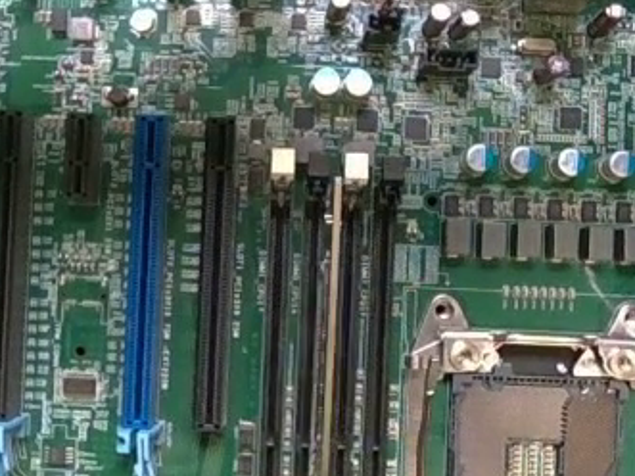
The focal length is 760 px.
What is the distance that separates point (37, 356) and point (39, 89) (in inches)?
3.16

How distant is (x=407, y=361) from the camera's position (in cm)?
22.5

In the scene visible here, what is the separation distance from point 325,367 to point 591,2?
0.436 ft

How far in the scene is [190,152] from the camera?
22.5cm

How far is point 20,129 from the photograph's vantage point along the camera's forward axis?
0.218m

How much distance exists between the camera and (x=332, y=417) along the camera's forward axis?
221 mm

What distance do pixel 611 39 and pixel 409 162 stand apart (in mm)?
72

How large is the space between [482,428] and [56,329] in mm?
130

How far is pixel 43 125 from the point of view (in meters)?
0.223

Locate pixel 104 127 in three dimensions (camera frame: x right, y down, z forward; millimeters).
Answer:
(-64, -33, 224)

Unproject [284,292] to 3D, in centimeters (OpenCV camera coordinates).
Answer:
(-1.0, 1.6, 22.3)

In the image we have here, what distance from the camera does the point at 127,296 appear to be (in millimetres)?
221

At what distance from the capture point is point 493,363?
226 mm

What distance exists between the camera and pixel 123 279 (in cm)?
22.2

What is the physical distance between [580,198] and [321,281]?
8.2 centimetres

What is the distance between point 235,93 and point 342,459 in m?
0.114

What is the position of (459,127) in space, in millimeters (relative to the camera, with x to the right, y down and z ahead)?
(42, -33, 231)

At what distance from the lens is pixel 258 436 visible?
22.2 cm
